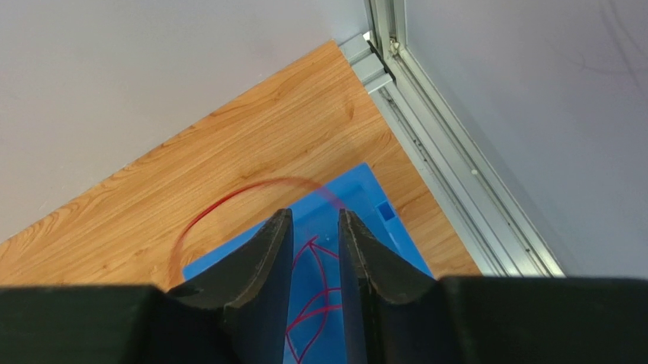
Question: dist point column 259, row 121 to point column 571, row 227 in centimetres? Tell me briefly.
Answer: roughly 30 cm

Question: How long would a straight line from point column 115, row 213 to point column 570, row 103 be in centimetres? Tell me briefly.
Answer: Just about 44 cm.

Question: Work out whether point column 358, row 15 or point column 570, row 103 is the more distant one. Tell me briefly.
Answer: My answer is point column 358, row 15.

